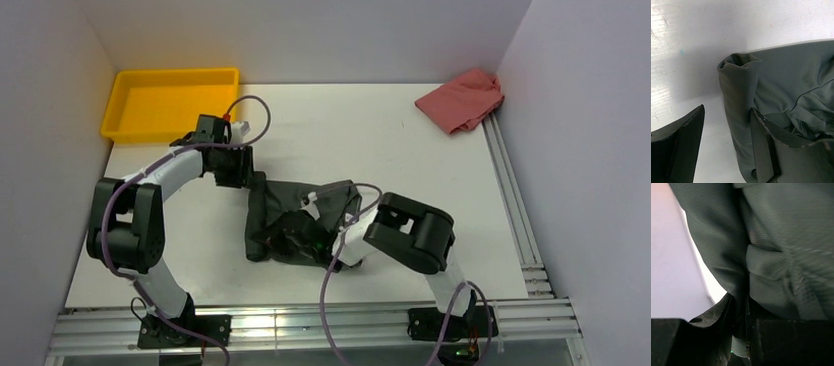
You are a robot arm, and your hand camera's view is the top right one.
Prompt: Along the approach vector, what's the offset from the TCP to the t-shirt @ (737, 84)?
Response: 1.4 cm.

